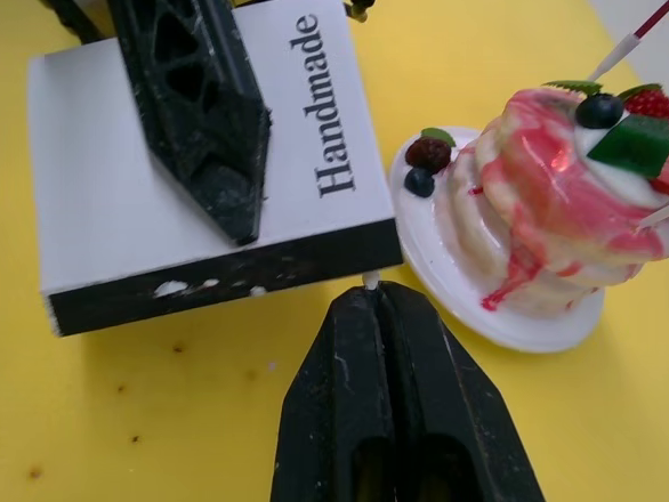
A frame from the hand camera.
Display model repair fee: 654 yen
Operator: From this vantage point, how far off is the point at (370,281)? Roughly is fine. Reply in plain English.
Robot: I'd estimate 10 cm.
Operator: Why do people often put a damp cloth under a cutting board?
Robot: A damp cloth keeps the board from sliding around while you chop.
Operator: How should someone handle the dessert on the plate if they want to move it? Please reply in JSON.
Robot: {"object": "dessert on a white plate", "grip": "hold the plate by its rim", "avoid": "squeezing or pulling on the toppings", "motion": "lift slowly and keep it level"}
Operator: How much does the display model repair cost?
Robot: 654 yen
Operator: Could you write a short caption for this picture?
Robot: Black gripper fingers reach toward a white and black box beside a fruit-topped dessert model on a yellow surface.
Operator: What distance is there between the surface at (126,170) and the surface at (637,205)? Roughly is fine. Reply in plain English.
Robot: They're about 16 cm apart.
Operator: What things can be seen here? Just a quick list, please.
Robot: Box, dessert with berries, white plate, black gripper parts, yellow surface
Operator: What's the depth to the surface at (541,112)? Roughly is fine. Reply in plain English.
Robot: It's 17 cm away.
